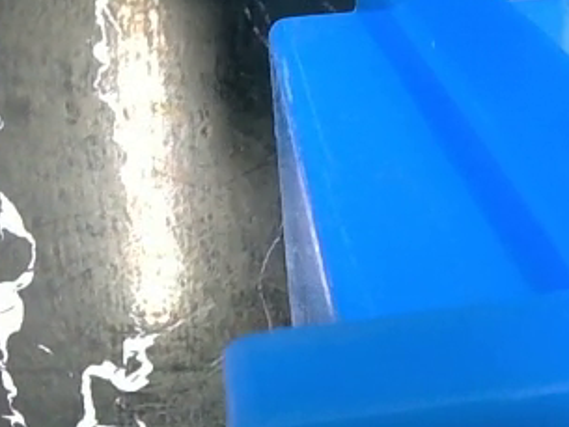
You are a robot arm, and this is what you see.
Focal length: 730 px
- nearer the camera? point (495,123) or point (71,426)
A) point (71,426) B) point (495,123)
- B) point (495,123)
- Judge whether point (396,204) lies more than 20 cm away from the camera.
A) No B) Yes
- A) No
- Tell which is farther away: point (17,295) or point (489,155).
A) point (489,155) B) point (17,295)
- B) point (17,295)
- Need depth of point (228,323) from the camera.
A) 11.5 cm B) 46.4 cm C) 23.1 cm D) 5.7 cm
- C) 23.1 cm
